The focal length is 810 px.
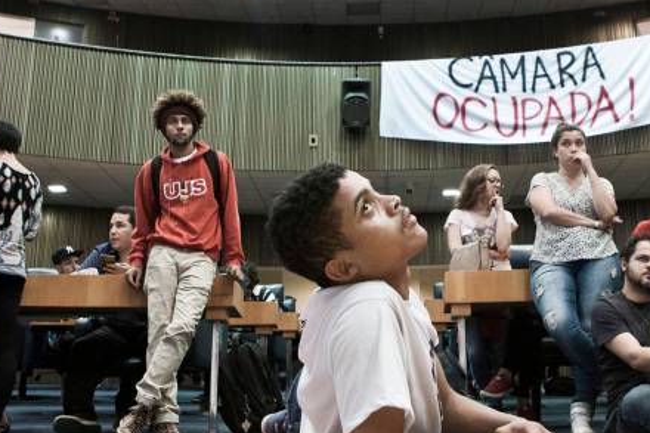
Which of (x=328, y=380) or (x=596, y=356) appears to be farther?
(x=596, y=356)

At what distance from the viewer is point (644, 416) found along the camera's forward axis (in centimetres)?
342

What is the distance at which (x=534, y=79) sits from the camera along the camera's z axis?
10834mm

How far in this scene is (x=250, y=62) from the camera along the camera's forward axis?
12093mm

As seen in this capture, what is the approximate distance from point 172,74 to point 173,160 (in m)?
7.82

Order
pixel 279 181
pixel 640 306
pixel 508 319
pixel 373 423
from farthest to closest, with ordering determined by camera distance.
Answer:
pixel 279 181, pixel 508 319, pixel 640 306, pixel 373 423

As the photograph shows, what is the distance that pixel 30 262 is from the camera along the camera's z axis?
1376 cm

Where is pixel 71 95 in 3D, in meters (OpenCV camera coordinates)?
(-3.49, -1.70, 11.45)

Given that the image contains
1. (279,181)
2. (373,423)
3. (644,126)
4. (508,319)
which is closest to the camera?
(373,423)

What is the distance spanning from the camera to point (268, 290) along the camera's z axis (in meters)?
7.26

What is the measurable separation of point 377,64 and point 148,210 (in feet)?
25.4

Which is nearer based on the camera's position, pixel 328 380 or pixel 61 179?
pixel 328 380

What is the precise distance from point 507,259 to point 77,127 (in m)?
7.91

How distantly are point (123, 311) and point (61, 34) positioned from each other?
32.5 ft

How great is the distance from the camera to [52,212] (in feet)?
45.5

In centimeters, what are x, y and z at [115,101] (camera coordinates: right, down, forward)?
(-293, -165, 1161)

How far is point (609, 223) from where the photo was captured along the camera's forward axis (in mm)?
4281

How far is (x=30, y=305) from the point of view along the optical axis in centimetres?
469

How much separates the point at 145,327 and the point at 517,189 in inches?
352

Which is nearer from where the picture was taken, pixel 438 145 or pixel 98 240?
pixel 438 145

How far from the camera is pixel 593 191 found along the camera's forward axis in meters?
4.26

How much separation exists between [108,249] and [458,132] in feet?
20.4

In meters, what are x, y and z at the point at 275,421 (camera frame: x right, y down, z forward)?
(-0.15, 0.63, 2.62)
